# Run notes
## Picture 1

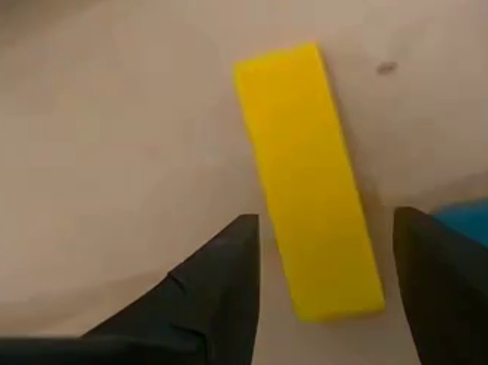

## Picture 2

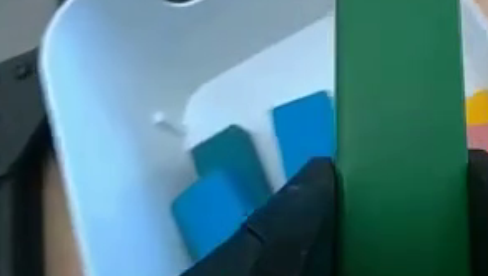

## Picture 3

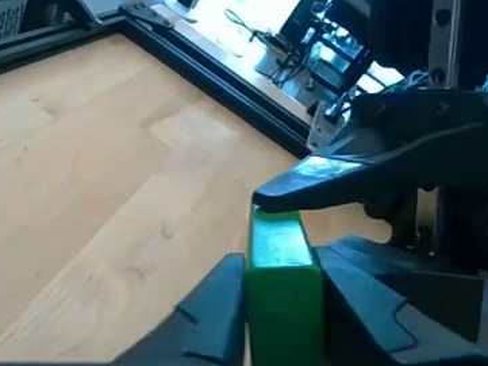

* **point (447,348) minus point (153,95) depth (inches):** -17
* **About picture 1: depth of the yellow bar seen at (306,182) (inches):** 5
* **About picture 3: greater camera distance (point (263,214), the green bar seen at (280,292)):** point (263,214)
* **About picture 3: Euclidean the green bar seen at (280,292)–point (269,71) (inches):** 136
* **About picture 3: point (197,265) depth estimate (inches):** 14
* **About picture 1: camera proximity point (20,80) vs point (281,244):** point (281,244)
